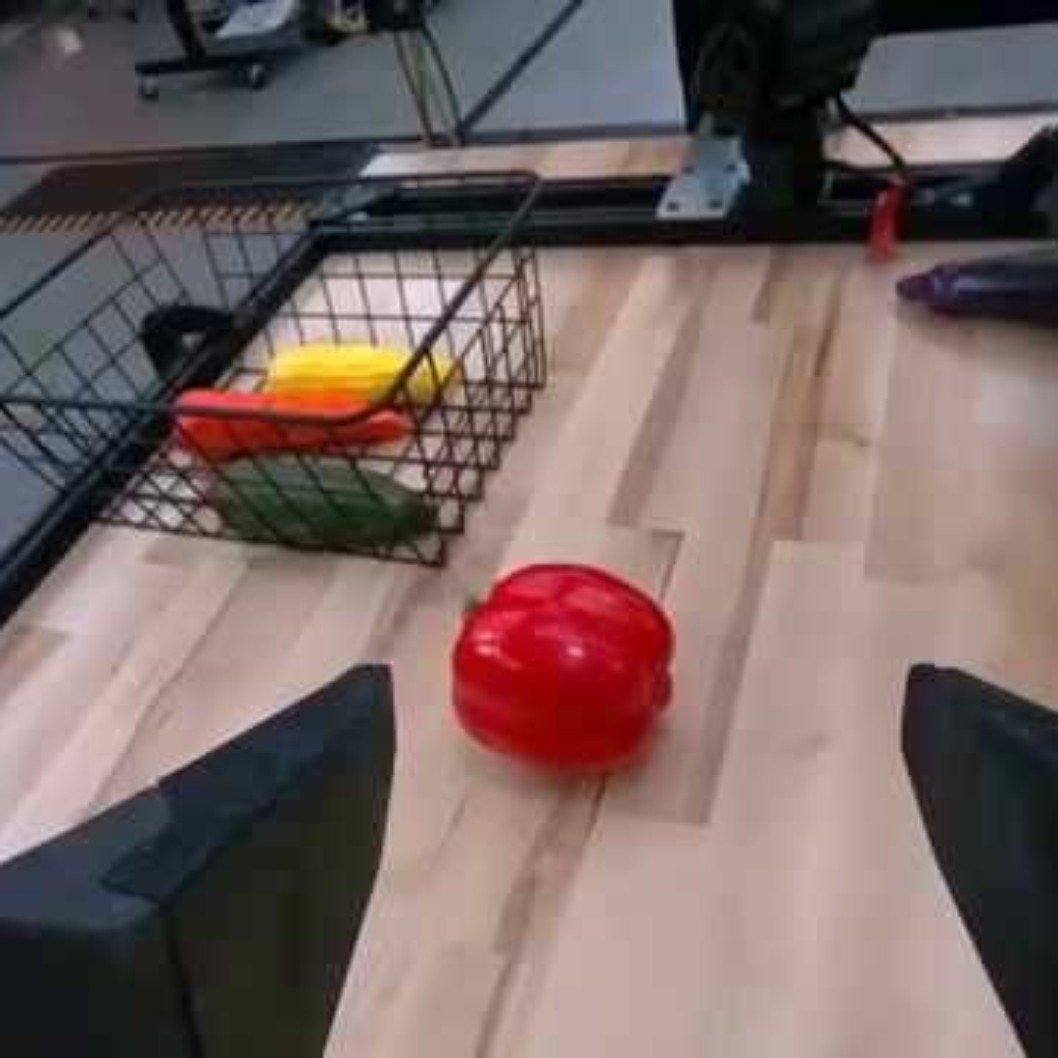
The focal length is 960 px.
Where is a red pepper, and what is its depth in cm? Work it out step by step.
Position in the image: (568, 642)
Edge pixels: (454, 668), (668, 668)
Apparent span = 668 - 454 = 214 px
Physical span ~ 8.2 cm
Distance = focal length * physical span / apparent span = 960 * 8.2 / 214 = 36.8 cm
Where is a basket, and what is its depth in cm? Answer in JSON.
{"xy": [168, 336], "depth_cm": 67.9}
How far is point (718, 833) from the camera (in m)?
0.361
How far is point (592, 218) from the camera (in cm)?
69.9
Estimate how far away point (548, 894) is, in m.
0.357
